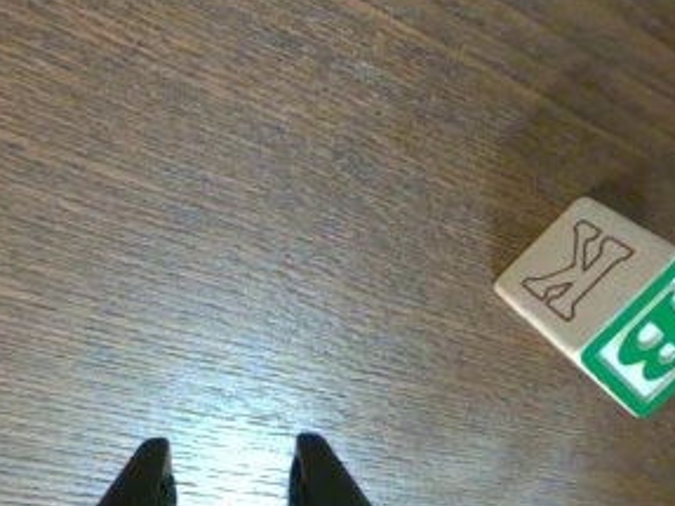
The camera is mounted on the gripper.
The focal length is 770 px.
- Find the real distance, not the image one, between pixel <485, 5> and pixel <443, 248>.
- ~53 millimeters
- Find the real distance, not the image one, between pixel <212, 340> and pixel <5, 125>.
- ~63 millimeters
- Find the real distance, not the image one, between pixel <643, 370> and pixel <332, 154>.
- ~79 millimeters
- Is pixel <5, 125> further away from the camera than pixel <584, 271>?
- No
- Estimate the camera's range to pixel <485, 5>.
- ~152 millimeters
